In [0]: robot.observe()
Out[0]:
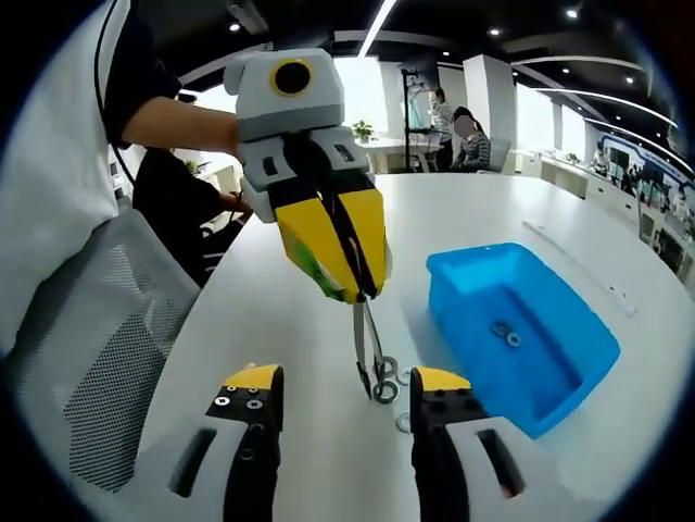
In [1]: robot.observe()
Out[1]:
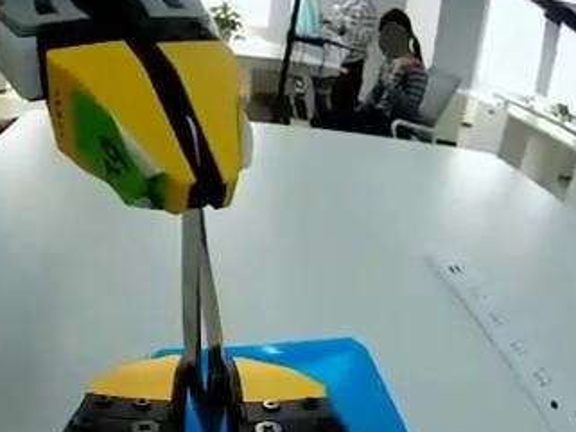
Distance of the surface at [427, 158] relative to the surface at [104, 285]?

About 704 mm.

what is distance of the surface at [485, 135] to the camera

About 2826 mm.

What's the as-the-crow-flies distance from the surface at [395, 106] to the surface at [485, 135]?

About 1291 mm.

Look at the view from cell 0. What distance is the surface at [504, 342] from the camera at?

About 159 mm.

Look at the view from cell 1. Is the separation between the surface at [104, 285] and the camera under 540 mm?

Yes.

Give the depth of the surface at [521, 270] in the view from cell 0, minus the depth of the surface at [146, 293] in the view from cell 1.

-87 mm.

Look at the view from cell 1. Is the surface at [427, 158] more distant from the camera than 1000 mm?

No.

